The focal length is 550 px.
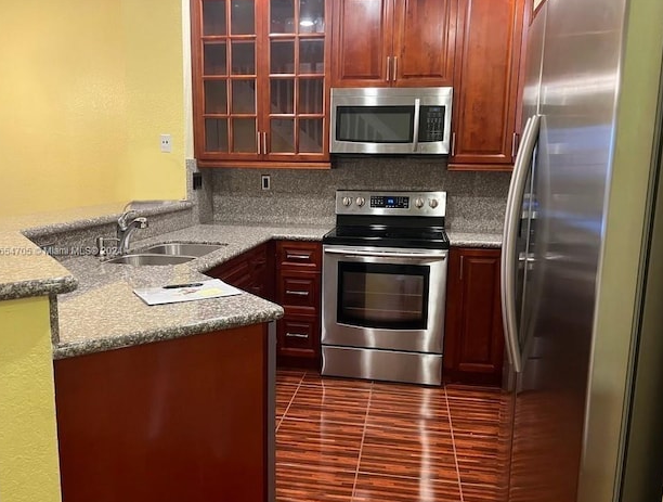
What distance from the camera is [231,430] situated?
1561 mm

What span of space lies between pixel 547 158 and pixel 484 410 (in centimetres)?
215

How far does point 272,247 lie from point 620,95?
2785 mm

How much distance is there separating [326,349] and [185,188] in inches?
56.3

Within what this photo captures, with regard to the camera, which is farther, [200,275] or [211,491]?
[200,275]

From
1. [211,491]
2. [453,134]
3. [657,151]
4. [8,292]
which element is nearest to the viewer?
[657,151]

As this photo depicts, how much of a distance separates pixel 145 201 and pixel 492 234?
229 cm

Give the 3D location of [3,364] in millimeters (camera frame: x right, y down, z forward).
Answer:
(-664, 230, 1101)

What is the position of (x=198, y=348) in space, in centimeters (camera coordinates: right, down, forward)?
(-36, 26, 148)

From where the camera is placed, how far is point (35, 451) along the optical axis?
1173mm

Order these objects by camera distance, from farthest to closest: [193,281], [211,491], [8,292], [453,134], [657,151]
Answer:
[453,134], [193,281], [211,491], [8,292], [657,151]

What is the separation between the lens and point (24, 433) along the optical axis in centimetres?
115

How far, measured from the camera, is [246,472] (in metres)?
1.60

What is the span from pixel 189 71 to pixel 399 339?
2.20 m

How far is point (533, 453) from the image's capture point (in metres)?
1.32

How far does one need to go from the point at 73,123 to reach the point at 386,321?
2.51 metres

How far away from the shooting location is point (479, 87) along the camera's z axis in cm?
331

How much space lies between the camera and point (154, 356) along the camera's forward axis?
141 cm

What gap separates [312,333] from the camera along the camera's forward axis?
139 inches

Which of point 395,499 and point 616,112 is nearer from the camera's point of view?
point 616,112

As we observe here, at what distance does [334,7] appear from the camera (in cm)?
337

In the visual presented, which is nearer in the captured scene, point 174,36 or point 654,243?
point 654,243

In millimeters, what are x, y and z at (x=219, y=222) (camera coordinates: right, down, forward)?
(-836, -210, 4070)
